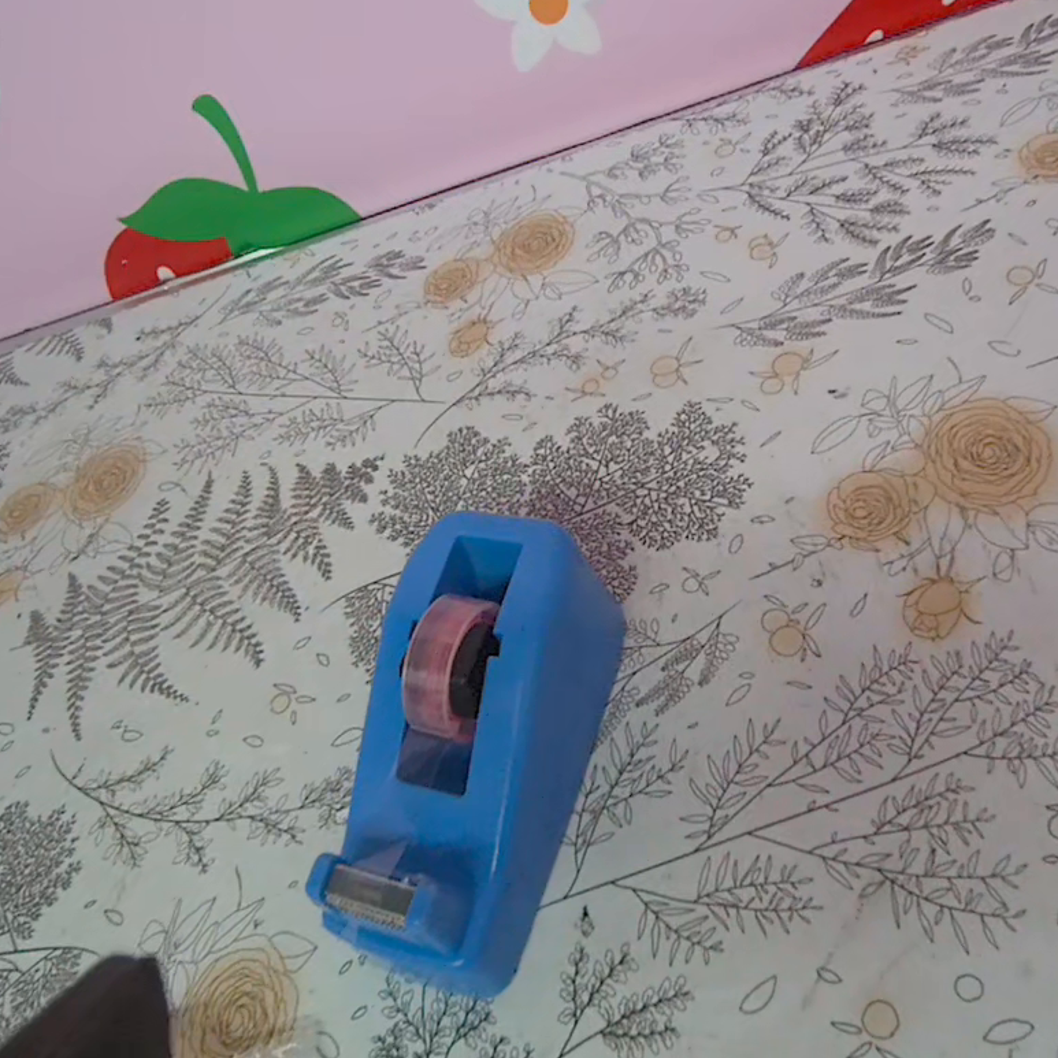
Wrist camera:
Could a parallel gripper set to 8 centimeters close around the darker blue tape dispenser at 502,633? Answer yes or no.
yes
